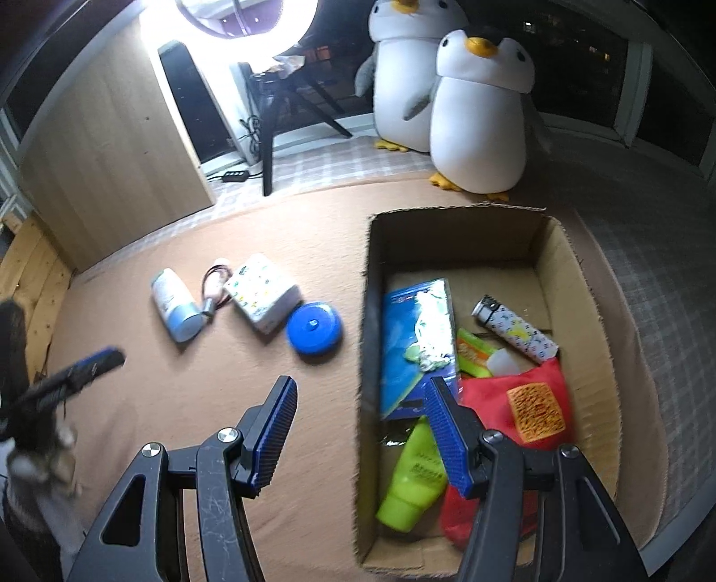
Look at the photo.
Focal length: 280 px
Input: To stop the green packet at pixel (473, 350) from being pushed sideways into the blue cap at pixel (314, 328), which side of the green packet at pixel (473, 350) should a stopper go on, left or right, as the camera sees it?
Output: left
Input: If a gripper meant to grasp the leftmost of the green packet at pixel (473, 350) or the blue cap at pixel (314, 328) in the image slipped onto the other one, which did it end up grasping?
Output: the green packet
